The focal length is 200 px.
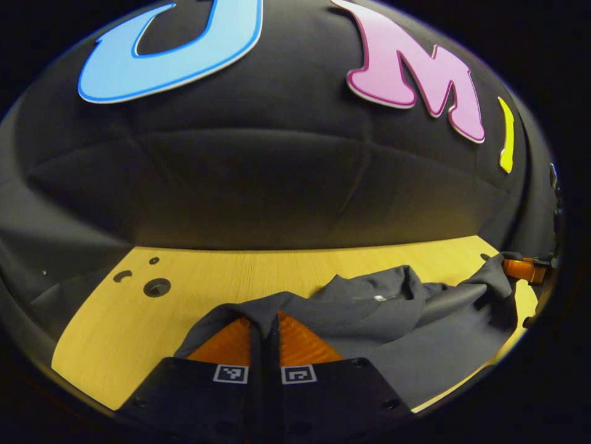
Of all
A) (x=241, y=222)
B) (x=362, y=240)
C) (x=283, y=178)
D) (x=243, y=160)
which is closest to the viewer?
(x=243, y=160)

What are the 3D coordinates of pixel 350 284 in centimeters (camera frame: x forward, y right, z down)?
(29.8, 9.2, 11.3)

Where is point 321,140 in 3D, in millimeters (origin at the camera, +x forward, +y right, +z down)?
(246, 38, -125)

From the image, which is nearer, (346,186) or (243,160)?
(243,160)

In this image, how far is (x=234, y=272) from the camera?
327 mm

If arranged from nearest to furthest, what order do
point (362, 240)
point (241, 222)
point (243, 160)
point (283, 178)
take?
1. point (243, 160)
2. point (283, 178)
3. point (241, 222)
4. point (362, 240)

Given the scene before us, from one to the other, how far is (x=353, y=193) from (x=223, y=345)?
298 millimetres

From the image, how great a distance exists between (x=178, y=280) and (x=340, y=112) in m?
0.394

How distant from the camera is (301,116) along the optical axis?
0.220 metres

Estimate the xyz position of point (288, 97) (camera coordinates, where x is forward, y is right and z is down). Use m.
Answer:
(0.201, -0.002, -0.176)

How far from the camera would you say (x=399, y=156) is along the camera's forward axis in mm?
275

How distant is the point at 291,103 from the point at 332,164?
0.370ft

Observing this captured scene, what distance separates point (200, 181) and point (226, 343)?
0.248 m

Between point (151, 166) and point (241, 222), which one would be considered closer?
point (151, 166)

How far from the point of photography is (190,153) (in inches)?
8.81

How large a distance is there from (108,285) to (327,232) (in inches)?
17.77

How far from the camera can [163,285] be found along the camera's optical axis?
26.9 centimetres

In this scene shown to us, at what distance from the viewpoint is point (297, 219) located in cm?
33.8

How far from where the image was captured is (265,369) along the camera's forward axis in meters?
0.067

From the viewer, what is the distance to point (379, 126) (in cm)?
24.0

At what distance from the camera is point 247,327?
0.109 metres

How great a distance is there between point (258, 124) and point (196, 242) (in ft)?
0.902

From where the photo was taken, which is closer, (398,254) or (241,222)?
(241,222)
